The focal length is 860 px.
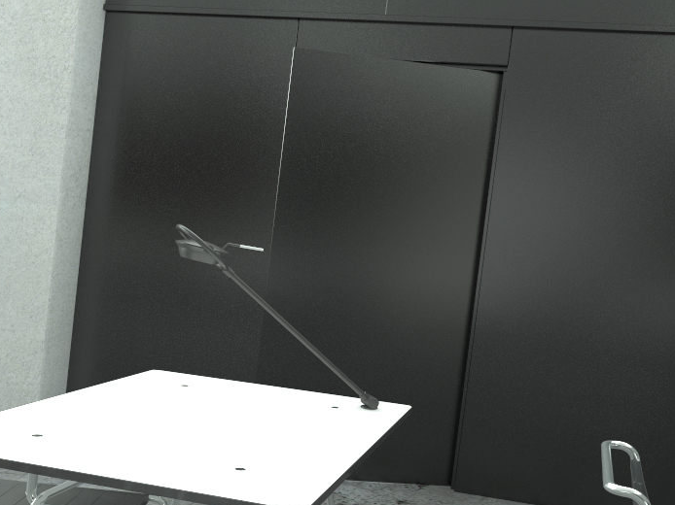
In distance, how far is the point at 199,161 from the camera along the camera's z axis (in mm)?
3961

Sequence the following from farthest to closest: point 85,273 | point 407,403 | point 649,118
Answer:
1. point 85,273
2. point 407,403
3. point 649,118

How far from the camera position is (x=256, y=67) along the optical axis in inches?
154

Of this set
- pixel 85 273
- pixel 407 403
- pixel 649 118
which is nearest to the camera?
pixel 649 118

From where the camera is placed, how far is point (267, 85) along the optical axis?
389 centimetres

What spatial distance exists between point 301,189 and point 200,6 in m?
1.04

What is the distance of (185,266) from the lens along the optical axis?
3.97m

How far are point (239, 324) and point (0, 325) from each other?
3.59ft

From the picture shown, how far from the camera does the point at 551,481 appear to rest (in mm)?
3570

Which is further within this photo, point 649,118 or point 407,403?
point 407,403

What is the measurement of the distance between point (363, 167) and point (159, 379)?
172 centimetres

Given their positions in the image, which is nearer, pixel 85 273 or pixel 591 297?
pixel 591 297

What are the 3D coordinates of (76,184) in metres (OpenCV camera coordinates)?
(-1.20, -0.31, 4.02)

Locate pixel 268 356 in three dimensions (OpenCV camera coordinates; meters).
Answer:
(-0.29, 0.44, 3.64)

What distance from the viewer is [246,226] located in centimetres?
390

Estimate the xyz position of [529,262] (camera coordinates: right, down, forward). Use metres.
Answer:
(0.80, 0.04, 3.57)

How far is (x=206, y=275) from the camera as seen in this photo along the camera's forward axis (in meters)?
3.95

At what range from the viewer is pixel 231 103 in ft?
12.9

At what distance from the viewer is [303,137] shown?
3616mm

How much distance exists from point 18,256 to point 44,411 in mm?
2416

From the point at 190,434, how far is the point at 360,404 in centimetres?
55

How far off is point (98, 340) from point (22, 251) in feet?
1.75
